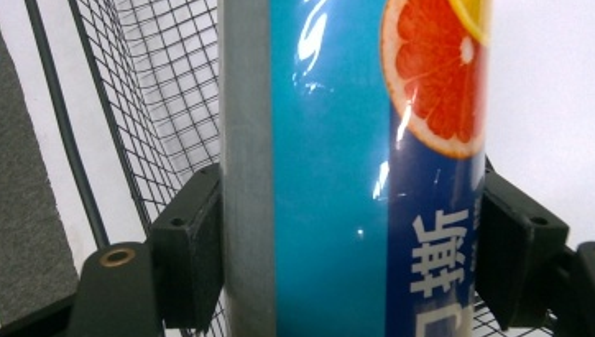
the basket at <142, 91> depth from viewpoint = 25.1 cm
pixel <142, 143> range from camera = 23.4 cm
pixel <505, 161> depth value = 22.6 cm
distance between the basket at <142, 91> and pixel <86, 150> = 5.5 cm
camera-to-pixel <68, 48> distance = 25.8 cm
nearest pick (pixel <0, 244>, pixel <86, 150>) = pixel <86, 150>
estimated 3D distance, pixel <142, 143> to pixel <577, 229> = 28.0 cm
